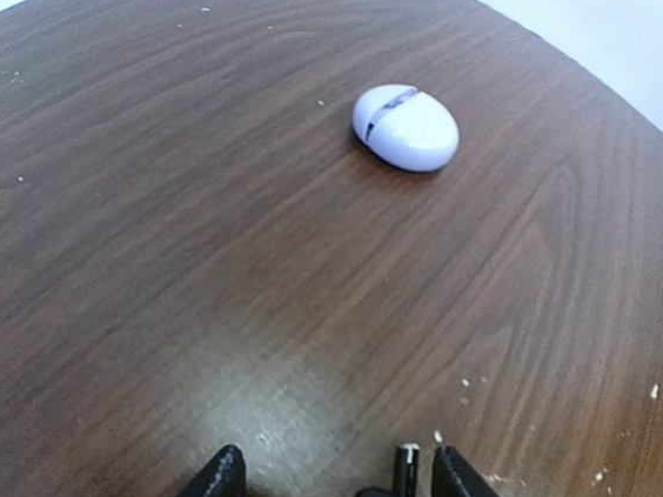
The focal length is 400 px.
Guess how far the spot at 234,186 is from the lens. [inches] Looks like 6.0in.
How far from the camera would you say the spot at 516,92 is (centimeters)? 26.3cm from the camera.
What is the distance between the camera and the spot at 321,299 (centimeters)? Around 13.4cm.
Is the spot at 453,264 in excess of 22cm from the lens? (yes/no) no
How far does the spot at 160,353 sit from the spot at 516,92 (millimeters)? Roughly 288mm.
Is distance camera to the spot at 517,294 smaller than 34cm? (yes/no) yes
